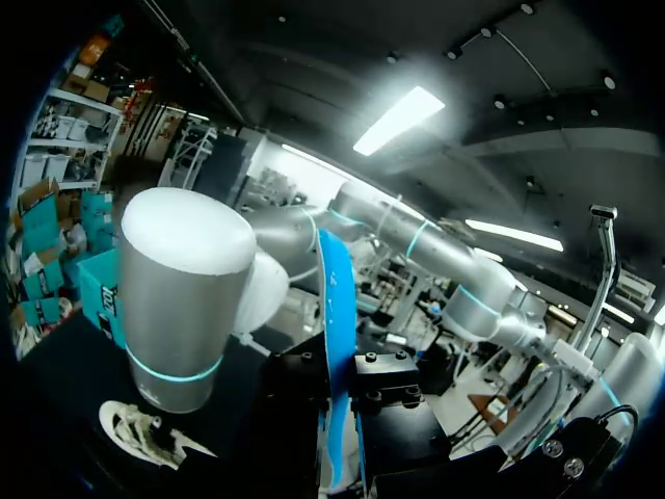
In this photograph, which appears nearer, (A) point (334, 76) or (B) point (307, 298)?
(B) point (307, 298)

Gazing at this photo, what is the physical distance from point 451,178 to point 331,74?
2.732m

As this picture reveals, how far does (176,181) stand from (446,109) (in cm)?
420.1

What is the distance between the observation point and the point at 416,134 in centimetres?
291.9

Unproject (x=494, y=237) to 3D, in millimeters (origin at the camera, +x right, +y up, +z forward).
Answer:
(4027, 469, 4649)

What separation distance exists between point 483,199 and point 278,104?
4439mm

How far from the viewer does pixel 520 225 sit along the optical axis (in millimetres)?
3375

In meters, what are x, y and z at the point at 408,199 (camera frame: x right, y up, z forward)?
(1.677, 1.346, 4.935)

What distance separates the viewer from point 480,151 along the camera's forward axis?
2142mm

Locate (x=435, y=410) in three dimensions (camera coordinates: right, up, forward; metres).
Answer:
(0.986, -1.561, 1.657)

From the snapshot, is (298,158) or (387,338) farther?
(298,158)

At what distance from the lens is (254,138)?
4364 mm

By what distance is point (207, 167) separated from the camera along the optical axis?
1.579m

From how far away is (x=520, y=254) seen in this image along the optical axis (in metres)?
4.414

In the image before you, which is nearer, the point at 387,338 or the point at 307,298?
the point at 307,298

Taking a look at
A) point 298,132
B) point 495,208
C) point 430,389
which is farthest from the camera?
point 298,132

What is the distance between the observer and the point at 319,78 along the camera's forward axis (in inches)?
92.61

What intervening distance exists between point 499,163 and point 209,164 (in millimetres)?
3695

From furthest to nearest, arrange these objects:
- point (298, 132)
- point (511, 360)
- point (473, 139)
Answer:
point (298, 132) > point (511, 360) > point (473, 139)

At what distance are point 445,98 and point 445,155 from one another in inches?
42.40

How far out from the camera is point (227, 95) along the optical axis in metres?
2.848

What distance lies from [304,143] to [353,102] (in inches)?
77.87

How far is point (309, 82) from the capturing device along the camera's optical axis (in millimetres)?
2517
